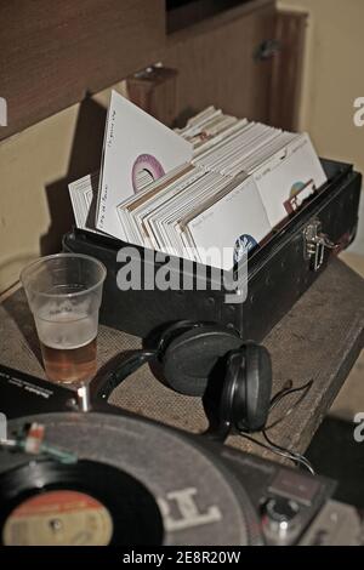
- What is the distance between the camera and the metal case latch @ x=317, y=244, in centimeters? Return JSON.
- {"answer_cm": 142.9}
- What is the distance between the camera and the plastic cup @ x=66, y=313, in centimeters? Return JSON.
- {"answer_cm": 131.0}
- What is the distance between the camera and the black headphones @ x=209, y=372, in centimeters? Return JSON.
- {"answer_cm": 128.0}
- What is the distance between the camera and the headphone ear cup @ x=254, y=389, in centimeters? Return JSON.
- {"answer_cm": 119.8}
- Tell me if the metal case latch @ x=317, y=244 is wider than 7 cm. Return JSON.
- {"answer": false}
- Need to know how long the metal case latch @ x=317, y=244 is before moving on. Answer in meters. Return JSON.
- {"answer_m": 0.059}
